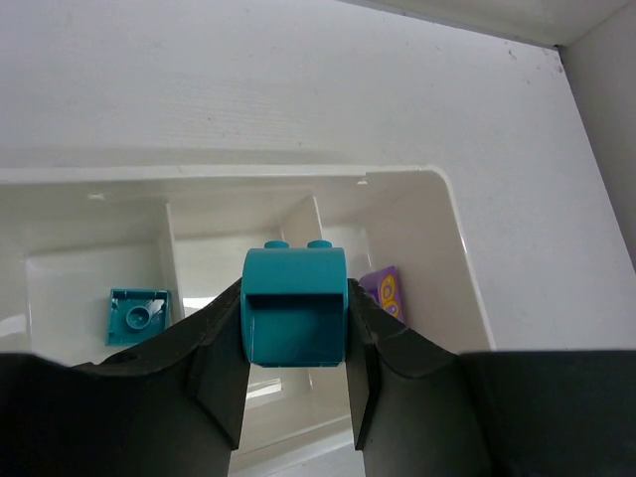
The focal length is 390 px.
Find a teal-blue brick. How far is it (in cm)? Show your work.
Position in the image: (295, 283)
Endpoints: (294, 248), (294, 367)
Size in pixels = 367 - 248 = 119 px
Physical size: about 3.7 cm
Depth = focal length * physical size / size in pixels = 390 * 3.7 / 119 = 12.1 cm
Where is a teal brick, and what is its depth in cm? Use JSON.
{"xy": [137, 316], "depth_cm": 22.2}
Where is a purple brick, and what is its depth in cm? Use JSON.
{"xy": [385, 294], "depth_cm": 28.6}
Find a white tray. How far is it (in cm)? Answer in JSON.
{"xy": [437, 183], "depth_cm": 26.1}
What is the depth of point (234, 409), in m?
0.104
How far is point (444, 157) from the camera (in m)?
0.400
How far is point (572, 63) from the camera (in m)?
0.578
